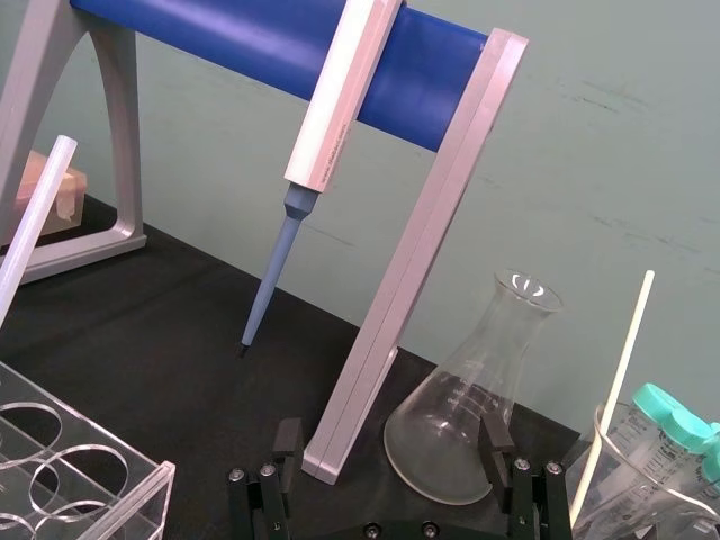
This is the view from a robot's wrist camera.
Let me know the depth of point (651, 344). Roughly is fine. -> 61 centimetres.
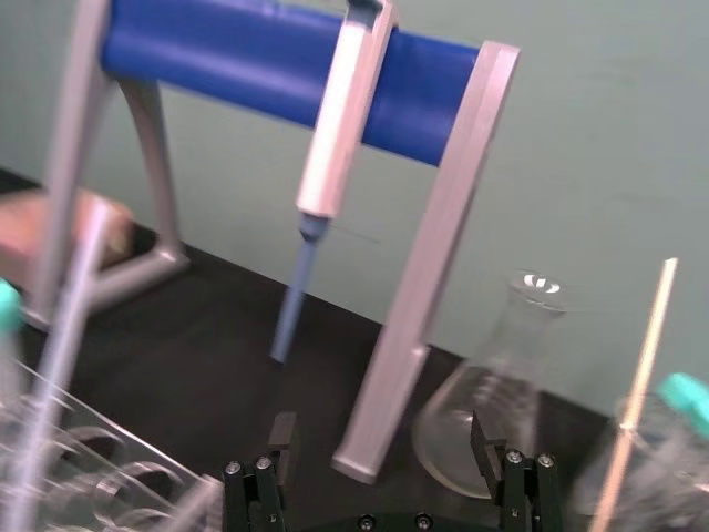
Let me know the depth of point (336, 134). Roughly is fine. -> 23 centimetres.
